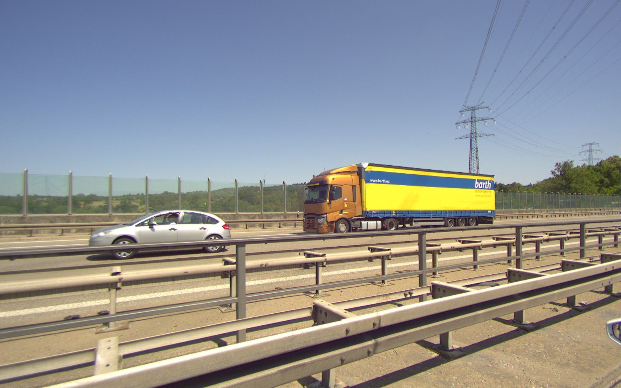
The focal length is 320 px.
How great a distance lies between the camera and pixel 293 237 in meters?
15.1

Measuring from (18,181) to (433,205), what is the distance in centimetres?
2516

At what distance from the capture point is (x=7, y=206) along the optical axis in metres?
17.4

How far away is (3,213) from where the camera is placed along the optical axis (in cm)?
1721

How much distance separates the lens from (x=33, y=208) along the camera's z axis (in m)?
17.8

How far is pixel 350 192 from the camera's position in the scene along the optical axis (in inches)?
733

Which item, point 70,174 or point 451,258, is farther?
point 70,174

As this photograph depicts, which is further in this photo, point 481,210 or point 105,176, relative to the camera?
point 481,210

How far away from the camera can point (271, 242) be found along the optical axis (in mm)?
11787

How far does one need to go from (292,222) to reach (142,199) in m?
11.1

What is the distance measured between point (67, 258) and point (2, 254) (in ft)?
9.33

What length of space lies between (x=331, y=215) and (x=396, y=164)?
17.3ft

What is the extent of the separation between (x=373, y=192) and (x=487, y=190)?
12017 millimetres

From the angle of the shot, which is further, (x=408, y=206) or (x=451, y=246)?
(x=408, y=206)

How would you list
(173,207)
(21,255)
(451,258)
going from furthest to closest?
1. (173,207)
2. (21,255)
3. (451,258)

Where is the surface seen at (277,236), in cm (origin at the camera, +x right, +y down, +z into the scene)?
(-133, 143, 1196)

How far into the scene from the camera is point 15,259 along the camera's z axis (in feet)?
29.4

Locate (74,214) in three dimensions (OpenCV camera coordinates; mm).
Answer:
(-14028, 1015, 18767)

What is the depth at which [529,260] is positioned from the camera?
7.63 m

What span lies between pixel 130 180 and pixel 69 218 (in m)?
3.81

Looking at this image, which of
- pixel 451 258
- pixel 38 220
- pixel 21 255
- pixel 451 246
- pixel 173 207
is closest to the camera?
pixel 451 246

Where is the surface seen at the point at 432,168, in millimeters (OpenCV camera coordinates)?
(8323, -1829, 22160)

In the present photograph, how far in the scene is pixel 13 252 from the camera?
10.5 meters
